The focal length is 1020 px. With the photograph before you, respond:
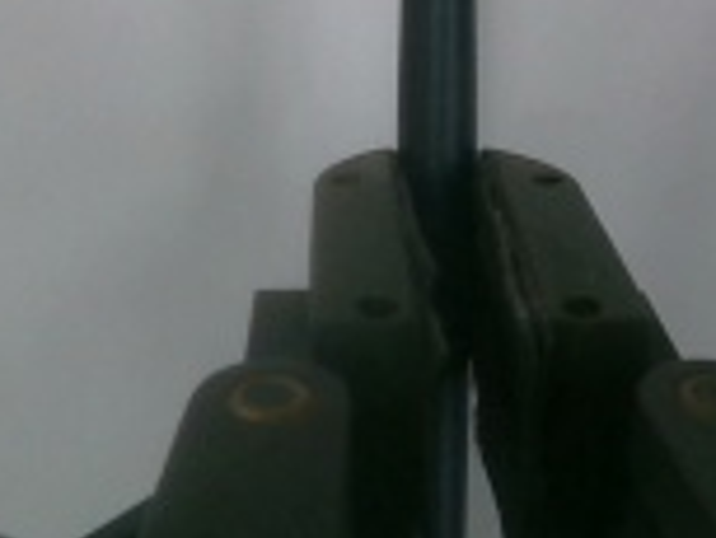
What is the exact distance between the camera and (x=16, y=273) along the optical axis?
128 mm

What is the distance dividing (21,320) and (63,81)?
0.03 metres

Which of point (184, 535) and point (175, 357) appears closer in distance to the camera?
point (184, 535)

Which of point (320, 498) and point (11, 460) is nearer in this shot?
point (320, 498)

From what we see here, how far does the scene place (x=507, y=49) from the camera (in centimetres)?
13.2

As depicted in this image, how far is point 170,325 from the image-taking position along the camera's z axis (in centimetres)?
13.0

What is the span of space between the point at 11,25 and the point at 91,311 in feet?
0.12

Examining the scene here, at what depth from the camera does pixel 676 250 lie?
0.441 ft

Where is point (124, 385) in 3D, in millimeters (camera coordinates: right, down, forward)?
(-30, 14, 129)

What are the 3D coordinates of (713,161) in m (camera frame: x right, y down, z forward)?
(0.047, -0.014, 0.135)

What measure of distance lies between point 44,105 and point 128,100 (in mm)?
11

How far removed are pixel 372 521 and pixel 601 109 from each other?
0.248 ft

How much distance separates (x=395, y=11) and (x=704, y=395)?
0.08m

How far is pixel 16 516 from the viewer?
12.9cm

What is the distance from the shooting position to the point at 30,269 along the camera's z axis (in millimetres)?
128

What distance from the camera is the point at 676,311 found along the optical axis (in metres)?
0.14

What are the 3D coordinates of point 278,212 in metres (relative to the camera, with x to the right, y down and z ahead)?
(-0.010, -0.007, 0.130)

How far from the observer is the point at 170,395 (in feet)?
0.43

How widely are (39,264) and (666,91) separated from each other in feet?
0.28

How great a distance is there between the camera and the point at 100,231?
0.13 meters

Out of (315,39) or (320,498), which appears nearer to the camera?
(320,498)
